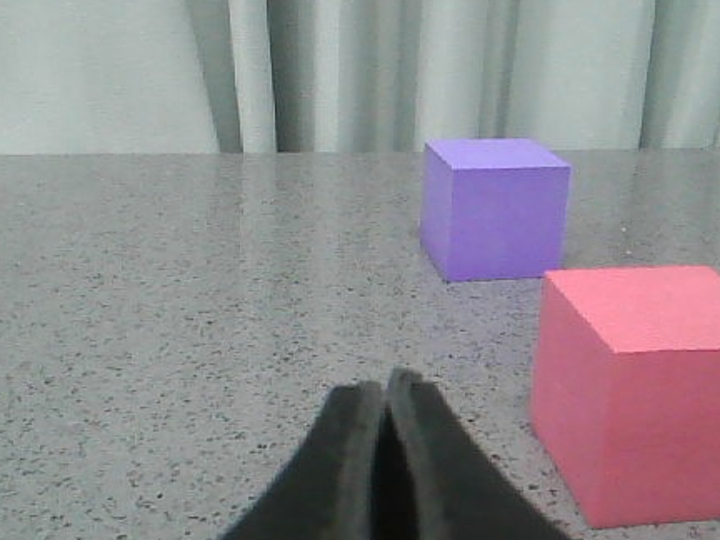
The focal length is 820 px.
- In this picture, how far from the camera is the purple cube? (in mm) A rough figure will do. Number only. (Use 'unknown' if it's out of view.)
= 400
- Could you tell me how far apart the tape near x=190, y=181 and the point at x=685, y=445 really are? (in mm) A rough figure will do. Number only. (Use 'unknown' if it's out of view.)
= unknown
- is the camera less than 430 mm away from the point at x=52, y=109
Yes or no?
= No
